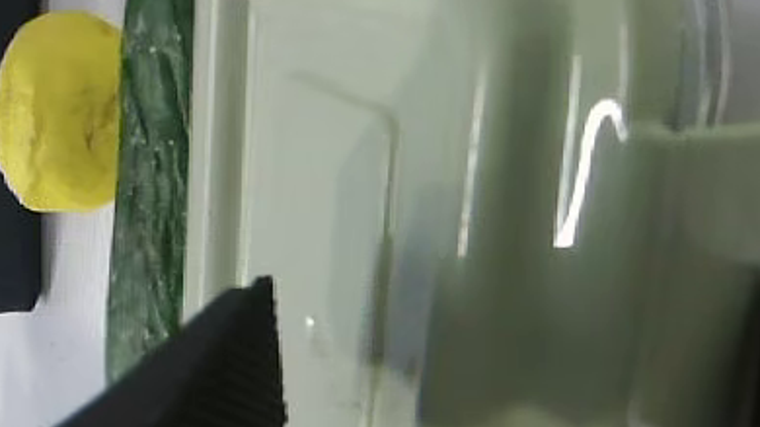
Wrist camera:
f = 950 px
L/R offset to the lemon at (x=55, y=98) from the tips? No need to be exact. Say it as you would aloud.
fourteen centimetres left
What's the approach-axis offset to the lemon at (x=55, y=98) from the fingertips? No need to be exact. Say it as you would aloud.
eighteen centimetres
